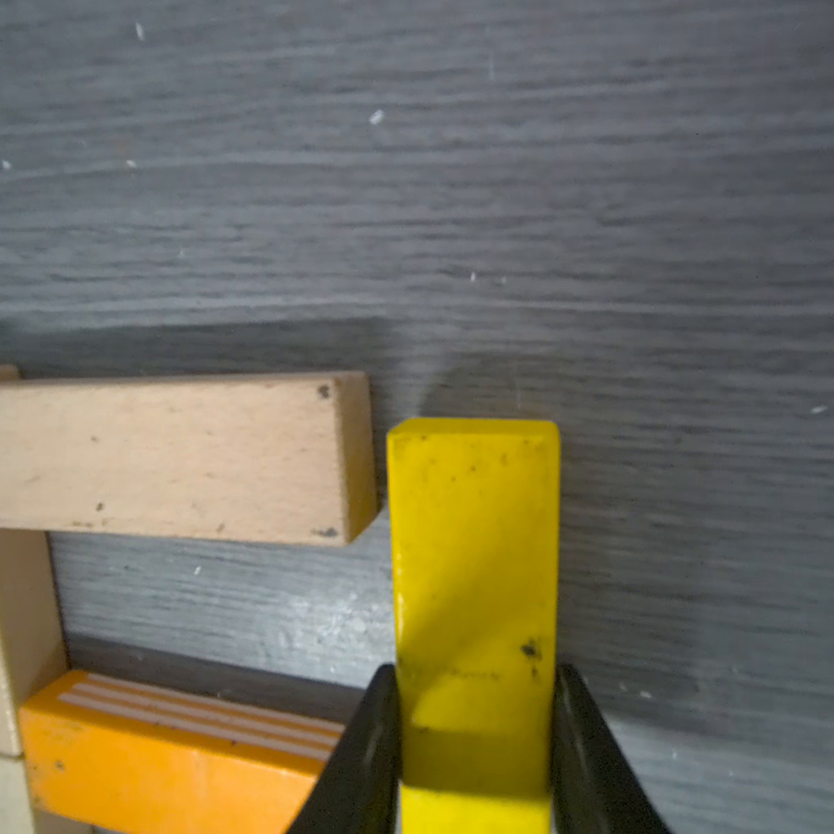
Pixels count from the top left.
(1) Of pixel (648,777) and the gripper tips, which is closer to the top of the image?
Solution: the gripper tips
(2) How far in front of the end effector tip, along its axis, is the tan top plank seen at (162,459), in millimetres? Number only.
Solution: 16
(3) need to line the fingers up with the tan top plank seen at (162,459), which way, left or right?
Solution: left
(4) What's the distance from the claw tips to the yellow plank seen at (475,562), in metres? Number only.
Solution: 0.033
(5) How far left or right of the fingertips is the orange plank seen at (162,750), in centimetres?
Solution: 7.5 left
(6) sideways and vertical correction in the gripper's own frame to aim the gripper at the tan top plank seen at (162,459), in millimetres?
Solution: 65 left, then 40 up
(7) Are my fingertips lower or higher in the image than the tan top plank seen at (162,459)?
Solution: lower
